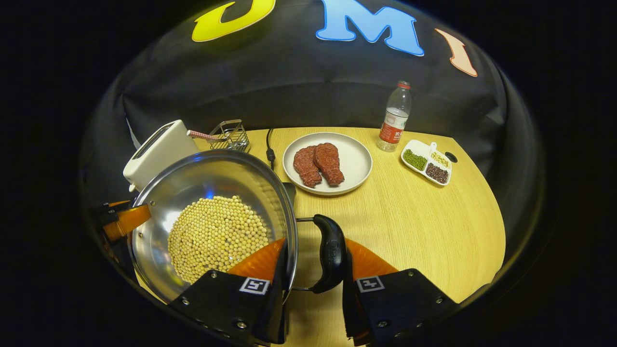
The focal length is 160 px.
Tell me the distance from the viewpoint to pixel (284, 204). About 5.1 inches from the camera.
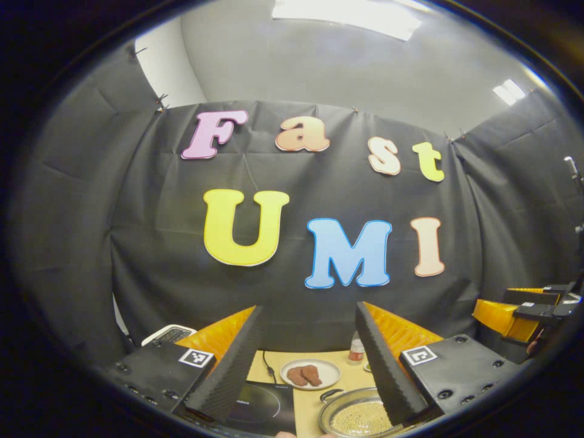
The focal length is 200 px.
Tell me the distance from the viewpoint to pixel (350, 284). About 26.8 inches from the camera.
